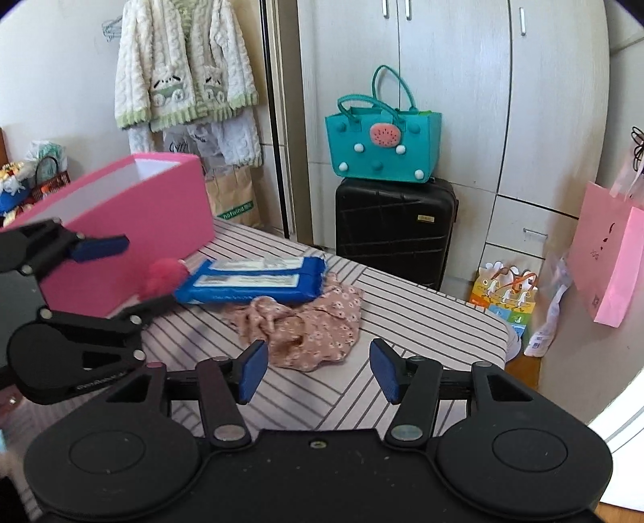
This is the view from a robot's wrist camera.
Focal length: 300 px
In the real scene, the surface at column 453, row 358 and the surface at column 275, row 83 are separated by one hundred twenty-seven centimetres, point to point.
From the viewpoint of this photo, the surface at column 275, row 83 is one hundred six centimetres away.
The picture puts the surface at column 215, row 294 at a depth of twenty-four centimetres.
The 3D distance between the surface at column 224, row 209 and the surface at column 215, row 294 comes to one hundred six centimetres.
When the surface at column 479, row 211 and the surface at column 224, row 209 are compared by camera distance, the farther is the surface at column 224, row 209.
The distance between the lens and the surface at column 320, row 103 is ninety-four centimetres.
